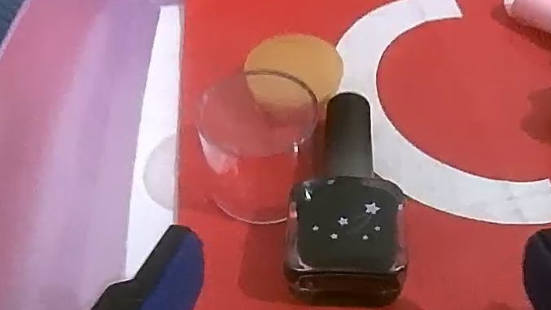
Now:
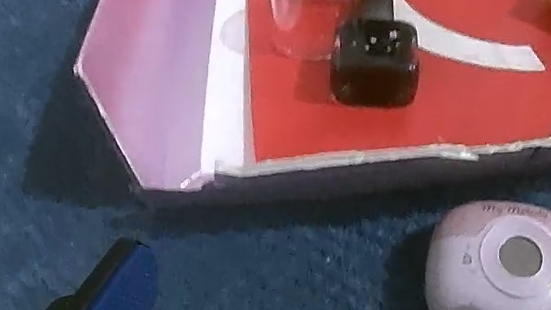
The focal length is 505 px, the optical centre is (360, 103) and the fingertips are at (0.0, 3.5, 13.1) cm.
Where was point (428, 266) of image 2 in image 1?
out of view
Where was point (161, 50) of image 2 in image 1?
[69, 192]
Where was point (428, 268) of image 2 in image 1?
out of view
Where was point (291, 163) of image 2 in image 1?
out of view
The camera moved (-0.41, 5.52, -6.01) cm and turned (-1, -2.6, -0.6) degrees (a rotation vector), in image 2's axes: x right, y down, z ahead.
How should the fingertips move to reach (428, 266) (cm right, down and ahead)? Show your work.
Same point in image 1: out of view, so can't triangulate
Depth ~ 14.3 cm
Right of the camera ~ 2.0 cm
Down from the camera ~ 4.8 cm
From the fingertips = (right, down, depth) - fingertips = (2.0, 4.8, 14.3) - (0.0, 3.5, 13.1) = (2.0, 1.3, 1.2) cm
Would the fingertips close on that exact spot? maybe
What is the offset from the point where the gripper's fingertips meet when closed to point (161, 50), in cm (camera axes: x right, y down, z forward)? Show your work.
Same point in image 1: (69, 192)
Lens distortion: too large to triangulate
Depth ~ 20.2 cm
Right of the camera ~ -8.4 cm
Down from the camera ~ -2.3 cm
From the fingertips = (right, down, depth) - fingertips = (-8.4, -2.3, 20.2) - (0.0, 3.5, 13.1) = (-8.4, -5.8, 7.1) cm
Would the fingertips close on that exact spot? no
